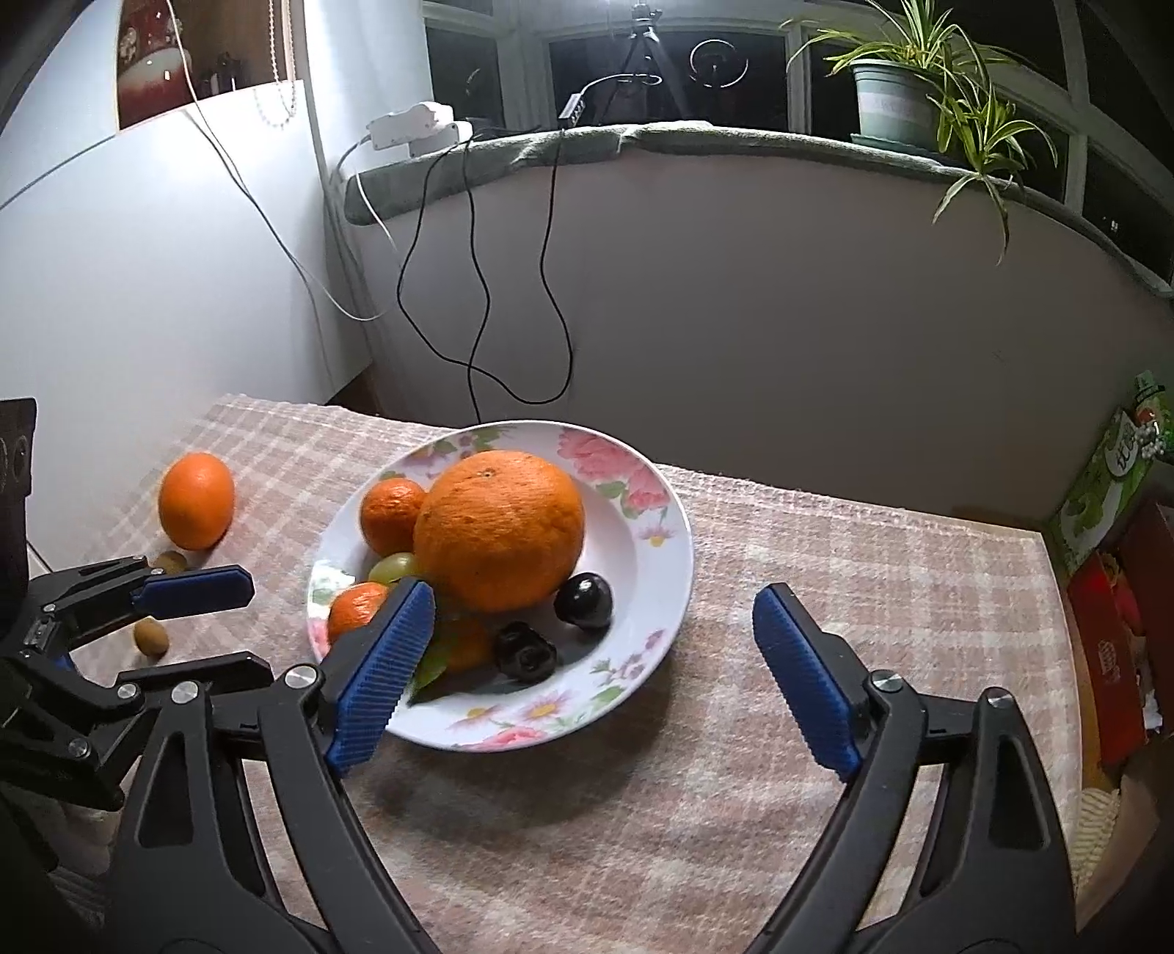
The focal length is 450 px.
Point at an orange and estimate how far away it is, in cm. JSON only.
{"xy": [499, 528], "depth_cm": 15.9}
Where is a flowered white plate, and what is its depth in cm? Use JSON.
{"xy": [637, 544], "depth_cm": 20.0}
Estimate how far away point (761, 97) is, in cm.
80.7
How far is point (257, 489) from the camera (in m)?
0.285
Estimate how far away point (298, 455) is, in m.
0.312
